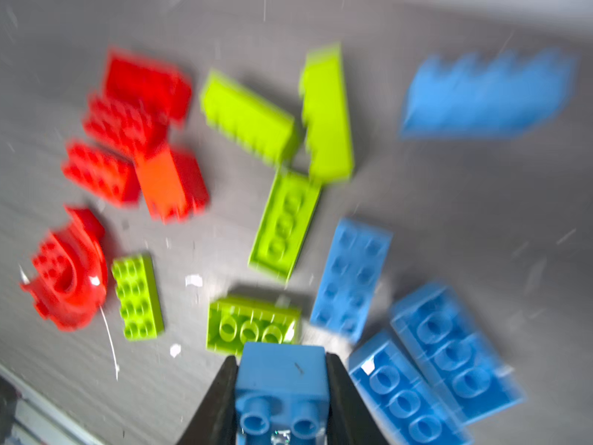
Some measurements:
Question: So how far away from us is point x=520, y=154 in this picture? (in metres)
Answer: It's roughly 0.151m from the lens.

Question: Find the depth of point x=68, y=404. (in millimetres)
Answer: Maybe 238mm.

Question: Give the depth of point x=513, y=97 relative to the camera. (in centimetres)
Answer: Around 12.4cm.

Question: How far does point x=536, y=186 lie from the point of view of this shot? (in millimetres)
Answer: Somewhere near 150mm.

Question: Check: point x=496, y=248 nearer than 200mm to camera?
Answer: Yes.

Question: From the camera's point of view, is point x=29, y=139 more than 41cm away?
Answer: No.

